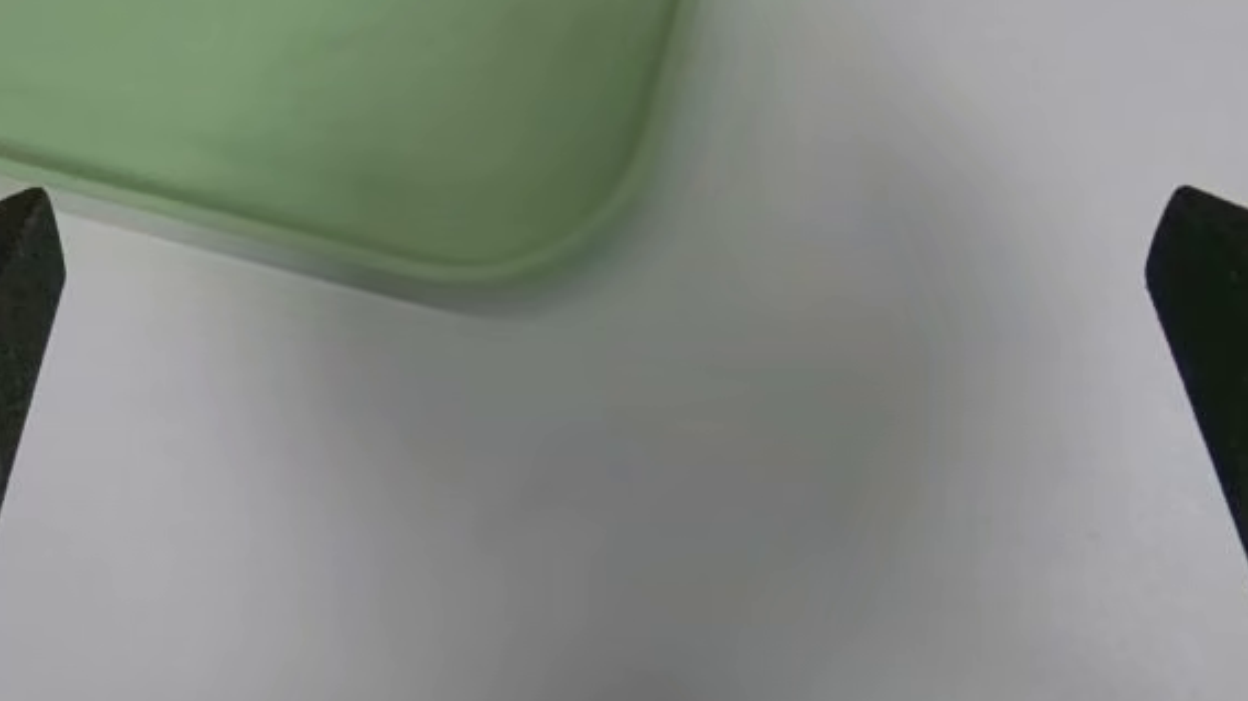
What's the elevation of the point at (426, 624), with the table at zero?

Approx. 0mm.

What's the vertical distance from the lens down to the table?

Approx. 247mm.

